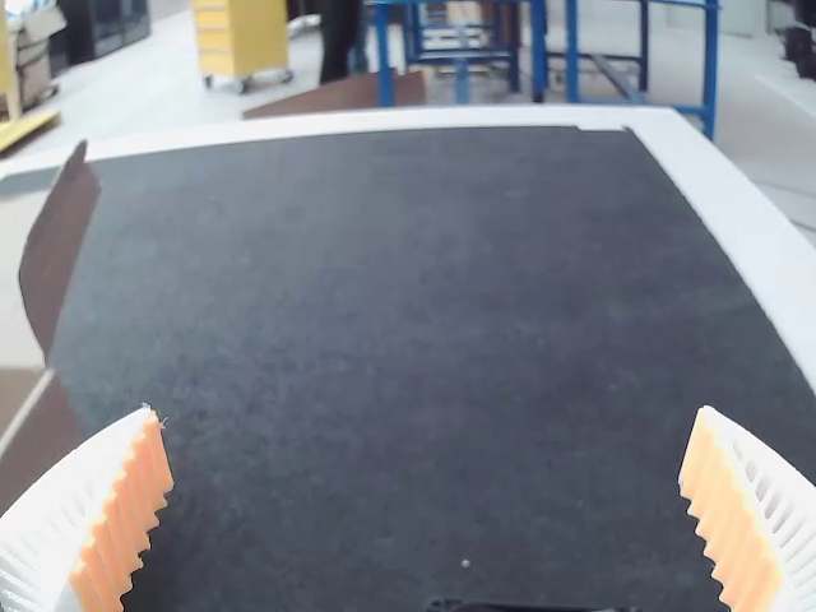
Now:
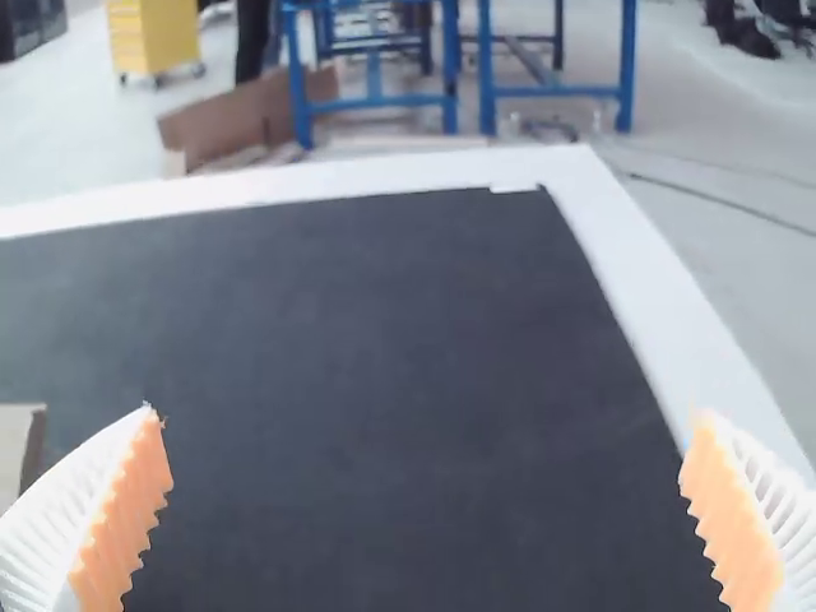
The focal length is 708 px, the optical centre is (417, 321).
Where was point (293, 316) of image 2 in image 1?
[373, 206]
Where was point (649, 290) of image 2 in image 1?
[734, 209]
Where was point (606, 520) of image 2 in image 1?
[700, 380]
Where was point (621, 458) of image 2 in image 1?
[713, 329]
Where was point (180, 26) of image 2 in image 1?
[268, 27]
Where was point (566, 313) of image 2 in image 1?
[653, 215]
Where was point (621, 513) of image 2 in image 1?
[716, 374]
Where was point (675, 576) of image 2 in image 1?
[778, 438]
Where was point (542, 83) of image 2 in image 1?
[629, 99]
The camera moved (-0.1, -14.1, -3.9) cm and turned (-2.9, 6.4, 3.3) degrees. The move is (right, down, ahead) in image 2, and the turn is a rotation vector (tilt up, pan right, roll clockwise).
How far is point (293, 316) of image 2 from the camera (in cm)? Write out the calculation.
Same point in image 1: (373, 206)
Lens distortion: small
Corrected for the turn = (373, 206) rotated by (2.9, -6.4, -3.3) degrees = (284, 172)
Shift in y = 172 - 316 = -144 px
Pixels from centre = 172 - 321 = -149 px
Depth = (focal length * move down - pixels from centre * move ahead) / shift = (708 * (-14.1) - (-149) * (-3.9)) / (-144) = (-9982.8 - 581.1) / (-144) = -10563.9 / (-144) = 73.4 cm
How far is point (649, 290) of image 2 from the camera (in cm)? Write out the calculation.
Same point in image 1: (734, 209)
Lens distortion: too large to triangulate
Depth ~ 75.8 cm
